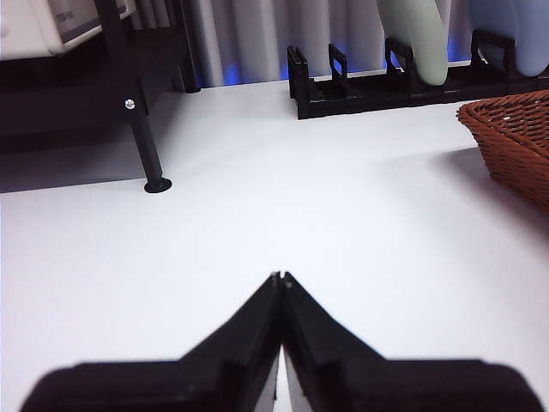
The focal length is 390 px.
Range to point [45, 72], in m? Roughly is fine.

0.40 meters

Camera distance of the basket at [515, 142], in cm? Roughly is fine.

31 centimeters

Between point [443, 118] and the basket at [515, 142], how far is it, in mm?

230 millimeters

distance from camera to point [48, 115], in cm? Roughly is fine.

35 centimeters

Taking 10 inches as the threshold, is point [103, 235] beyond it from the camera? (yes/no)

yes

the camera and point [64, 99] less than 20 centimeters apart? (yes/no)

no

